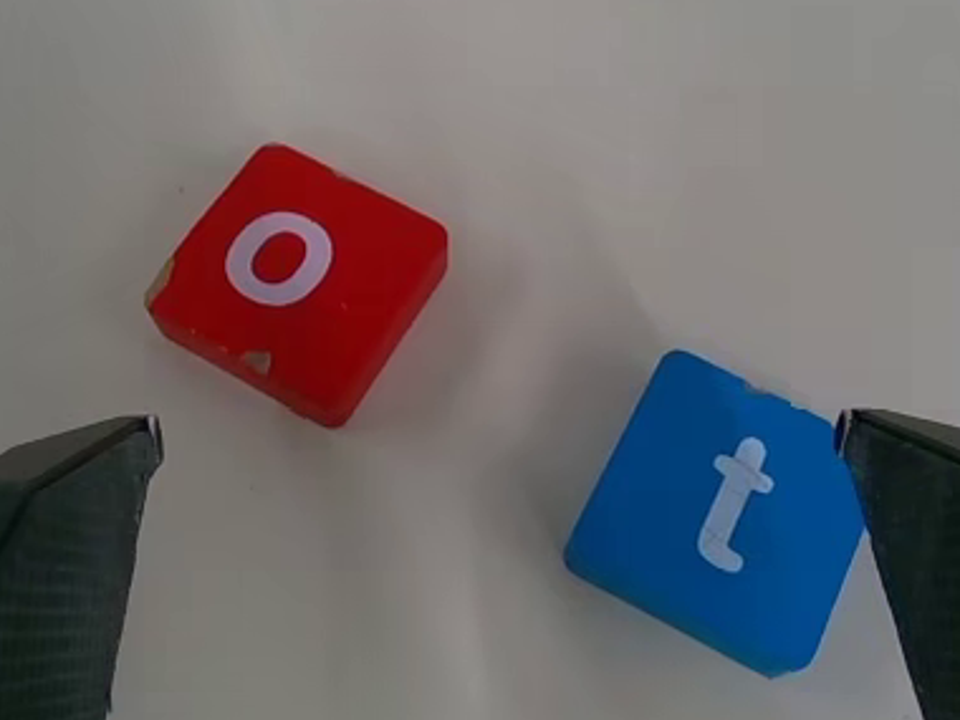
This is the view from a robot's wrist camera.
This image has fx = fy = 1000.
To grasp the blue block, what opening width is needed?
approx. 0.032 m
